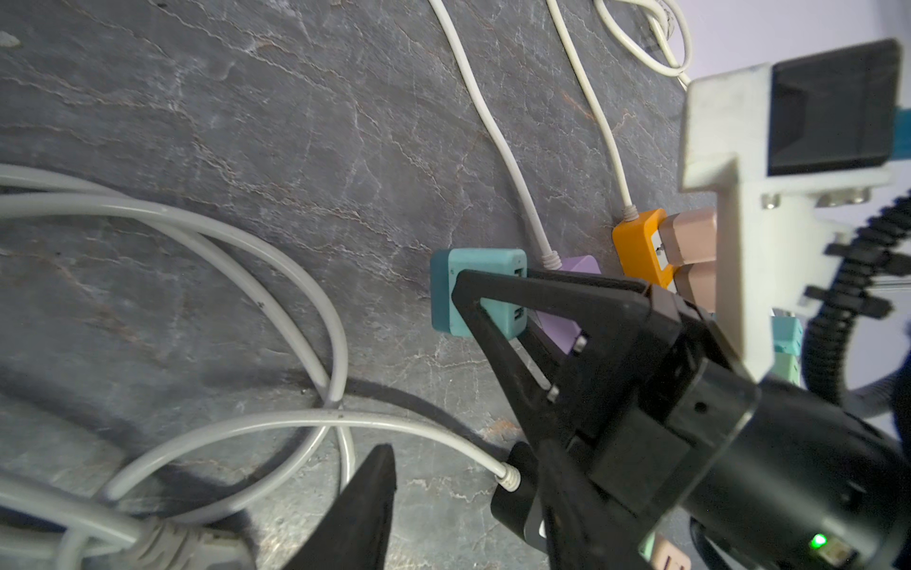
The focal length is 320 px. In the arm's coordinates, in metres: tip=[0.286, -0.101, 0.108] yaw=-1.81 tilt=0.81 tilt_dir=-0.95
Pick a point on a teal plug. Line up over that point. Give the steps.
Teal plug: at (507, 262)
Spot straight below the gripper: (356, 398)
Gap right in the image ≈ 0.051 m
Gap up in the image ≈ 0.066 m
Image right, in the arm's axes = (cos(yaw), sin(yaw)) = (cos(-1.81), sin(-1.81)) = (-0.237, -0.972)
Image up, in the arm's axes = (-sin(yaw), cos(yaw)) = (0.972, -0.237)
Move = gap right × image right + gap up × image up = 0.051 × (-0.237, -0.972) + 0.066 × (0.972, -0.237) = (0.052, -0.065) m
New position = tip + move = (0.286, -0.101) + (0.052, -0.065) = (0.338, -0.166) m
Distance to move = √(0.052² + (-0.065)²) = 0.083 m
Lined up before the move (within 0.02 m)? 0.083 ≥ 0.02, so no
